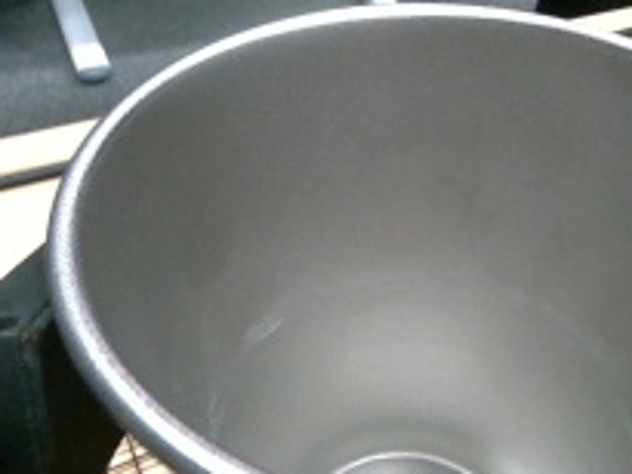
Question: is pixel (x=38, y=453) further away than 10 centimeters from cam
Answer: No

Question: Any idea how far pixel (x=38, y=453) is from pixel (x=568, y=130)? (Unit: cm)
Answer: 8.2 centimeters

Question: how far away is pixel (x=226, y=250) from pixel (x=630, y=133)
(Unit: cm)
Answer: 6.2 centimeters

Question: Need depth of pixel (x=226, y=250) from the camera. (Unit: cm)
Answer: 10.1 centimeters

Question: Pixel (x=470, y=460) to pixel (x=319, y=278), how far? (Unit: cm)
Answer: 5.3 centimeters

